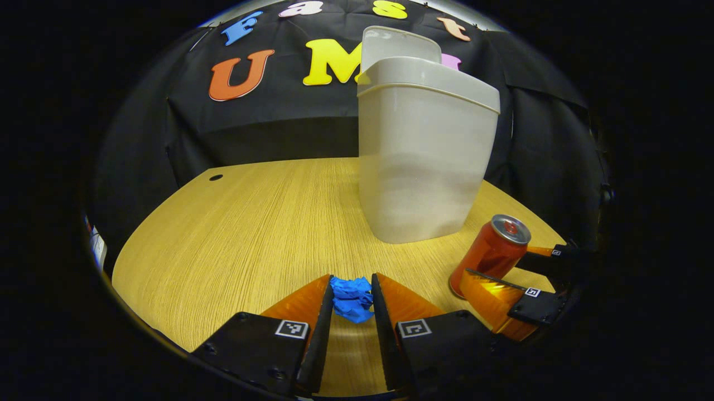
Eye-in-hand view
**how far between the crumpled paper at pixel (x=351, y=299) and point (x=420, y=206)
Report lengths in inches. No need to be exact. Tell me briefly.**
About 7 in.

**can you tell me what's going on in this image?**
a gripper is holding something blue and crumpled over a wooden table, with a white bin and a red can nearby and colorful letters on a black cloth behind.

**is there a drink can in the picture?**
yes, there is

**What's the length of the vector from the bin at pixel (x=418, y=167) to the table at pixel (x=234, y=234), in inches? No need to be exact. Tell me briefly.**
I get 14 in.

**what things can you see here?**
table, white bin, red can, blue crumpled item, colorful letters, black cloth, gripper fingers

